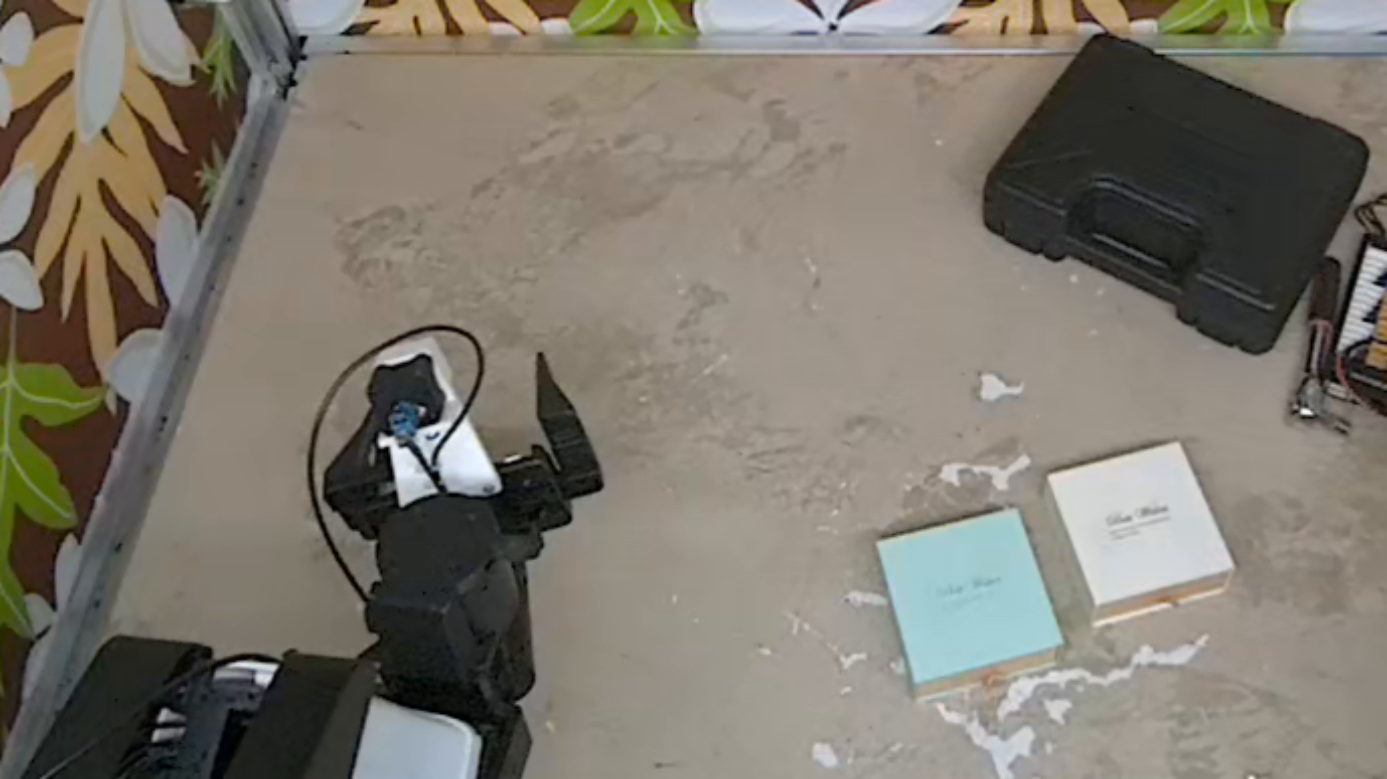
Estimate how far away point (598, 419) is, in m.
1.018
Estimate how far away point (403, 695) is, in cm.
71.2
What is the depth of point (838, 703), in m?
0.893
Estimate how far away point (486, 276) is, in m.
1.089
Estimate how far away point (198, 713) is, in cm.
52.1
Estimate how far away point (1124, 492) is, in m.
0.944
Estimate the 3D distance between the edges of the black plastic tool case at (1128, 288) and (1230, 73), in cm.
19.4
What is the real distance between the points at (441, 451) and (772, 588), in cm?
26.8
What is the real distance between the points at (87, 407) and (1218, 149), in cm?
81.9
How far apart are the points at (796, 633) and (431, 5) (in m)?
0.635
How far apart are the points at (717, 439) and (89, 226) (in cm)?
45.1
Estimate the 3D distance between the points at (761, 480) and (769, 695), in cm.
14.1
